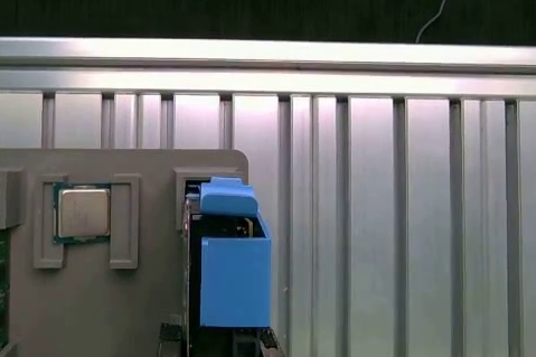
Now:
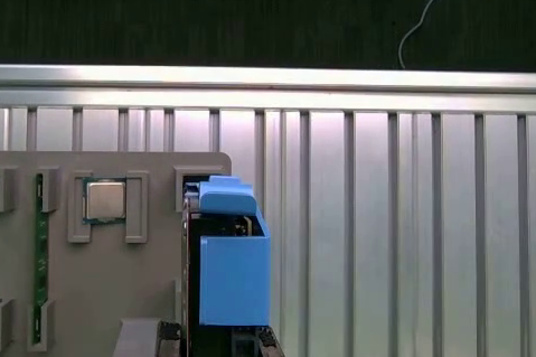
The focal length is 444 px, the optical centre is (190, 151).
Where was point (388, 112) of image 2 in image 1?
[449, 98]
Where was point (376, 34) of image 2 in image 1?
[391, 25]
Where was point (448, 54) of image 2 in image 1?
hidden
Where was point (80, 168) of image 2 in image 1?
[49, 170]
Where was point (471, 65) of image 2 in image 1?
hidden
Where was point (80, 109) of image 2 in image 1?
[51, 94]
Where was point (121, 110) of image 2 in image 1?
[105, 95]
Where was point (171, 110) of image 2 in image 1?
[170, 95]
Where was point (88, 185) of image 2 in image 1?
[61, 192]
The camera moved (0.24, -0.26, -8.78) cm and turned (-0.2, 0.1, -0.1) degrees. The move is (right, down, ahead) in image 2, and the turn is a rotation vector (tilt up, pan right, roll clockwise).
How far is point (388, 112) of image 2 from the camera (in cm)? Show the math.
In image 1: (449, 98)
Lens distortion: small
Without the rotation = (449, 98) rotated by (0.2, -0.1, 0.1) degrees = (448, 97)
Parallax in x = 448 - 388 = 60 px
Pixels from centre = 448 - 190 = 258 px
Depth = (focal length * move right - pixels from centre * move ahead) / parallax = (444 * 0.24 - 258 * (-8.78)) / 60 = (106.56 - (-2265.24)) / 60 = 2371.8 / 60 = 39.5 cm
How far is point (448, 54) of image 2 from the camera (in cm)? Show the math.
In image 1: hidden, so can't triangulate
Depth: about 125.4 cm
